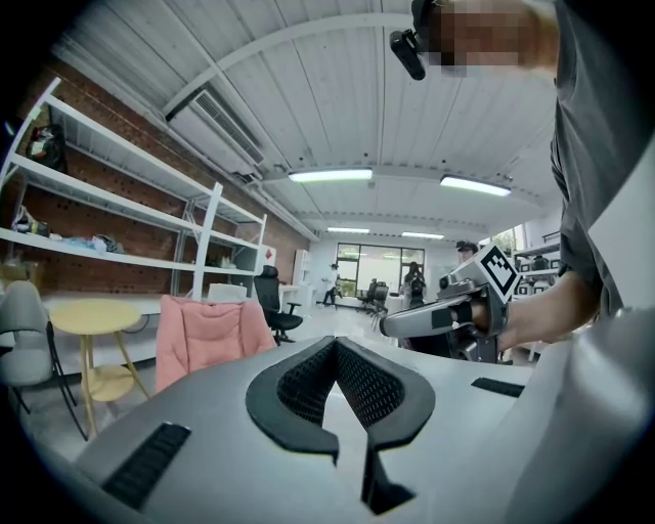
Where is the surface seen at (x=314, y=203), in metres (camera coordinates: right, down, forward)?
(-0.398, -1.444, 3.685)

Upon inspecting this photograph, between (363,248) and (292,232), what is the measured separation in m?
2.41

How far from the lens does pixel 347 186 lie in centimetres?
286.0

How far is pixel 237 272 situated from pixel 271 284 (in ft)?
1.67

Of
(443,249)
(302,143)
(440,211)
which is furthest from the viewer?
(443,249)

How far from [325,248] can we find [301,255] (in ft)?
3.10

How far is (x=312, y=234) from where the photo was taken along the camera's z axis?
4891 mm

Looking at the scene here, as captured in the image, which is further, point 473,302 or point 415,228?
point 415,228

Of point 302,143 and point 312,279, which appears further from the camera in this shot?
point 312,279

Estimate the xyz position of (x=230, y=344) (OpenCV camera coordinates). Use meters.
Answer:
(-0.604, 0.504, 0.774)

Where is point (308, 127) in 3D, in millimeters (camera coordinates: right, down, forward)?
(-273, -1647, 1541)

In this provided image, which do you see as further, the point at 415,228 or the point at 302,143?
the point at 415,228

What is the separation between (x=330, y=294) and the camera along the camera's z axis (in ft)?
16.96

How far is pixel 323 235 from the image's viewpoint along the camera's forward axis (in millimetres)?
5445

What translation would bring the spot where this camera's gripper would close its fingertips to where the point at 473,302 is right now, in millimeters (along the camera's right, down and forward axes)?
(153, -7, 25)

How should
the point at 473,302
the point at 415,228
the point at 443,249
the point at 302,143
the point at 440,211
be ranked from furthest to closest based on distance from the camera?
the point at 443,249
the point at 415,228
the point at 440,211
the point at 302,143
the point at 473,302

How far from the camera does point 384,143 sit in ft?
5.45

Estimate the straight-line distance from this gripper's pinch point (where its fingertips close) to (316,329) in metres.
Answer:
3.26

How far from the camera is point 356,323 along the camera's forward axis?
3.64 metres

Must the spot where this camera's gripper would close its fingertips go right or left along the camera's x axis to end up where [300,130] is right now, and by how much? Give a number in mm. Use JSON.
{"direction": "left", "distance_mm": 391}

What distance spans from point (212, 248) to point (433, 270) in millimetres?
5804

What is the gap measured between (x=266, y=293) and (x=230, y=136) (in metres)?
2.06

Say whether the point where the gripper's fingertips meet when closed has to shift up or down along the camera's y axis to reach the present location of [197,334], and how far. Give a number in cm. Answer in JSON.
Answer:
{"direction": "down", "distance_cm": 35.6}

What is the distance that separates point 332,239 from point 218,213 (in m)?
3.81

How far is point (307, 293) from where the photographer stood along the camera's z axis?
440.0cm

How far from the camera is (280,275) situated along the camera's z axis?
167.38 inches

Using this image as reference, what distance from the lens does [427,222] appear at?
3.64 meters
